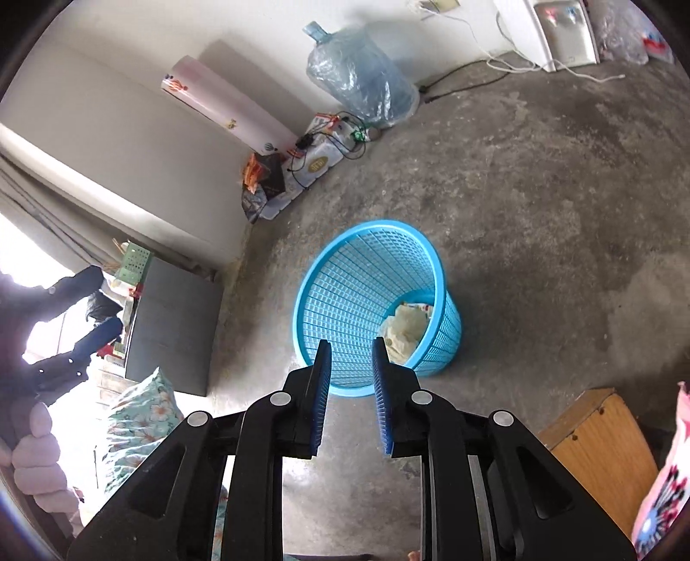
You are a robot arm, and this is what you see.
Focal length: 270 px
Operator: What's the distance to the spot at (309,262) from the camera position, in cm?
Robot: 84.9
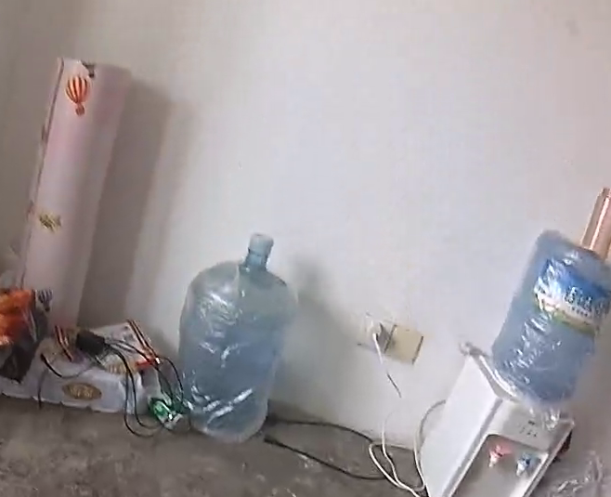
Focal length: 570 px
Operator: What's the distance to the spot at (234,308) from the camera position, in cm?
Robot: 131.5
